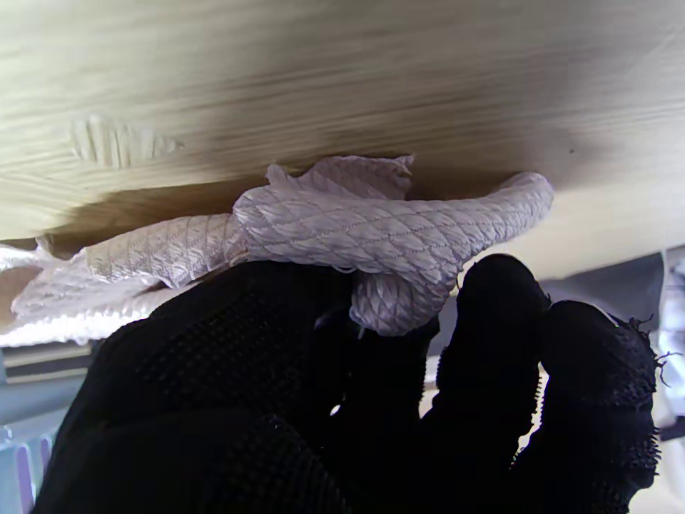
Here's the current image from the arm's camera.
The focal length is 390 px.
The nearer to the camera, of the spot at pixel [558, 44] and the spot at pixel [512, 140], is the spot at pixel [558, 44].
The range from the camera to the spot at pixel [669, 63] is 0.067 m.
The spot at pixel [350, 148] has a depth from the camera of 0.078 m.
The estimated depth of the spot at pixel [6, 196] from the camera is 0.076 m.
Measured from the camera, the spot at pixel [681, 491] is 0.504 m away.
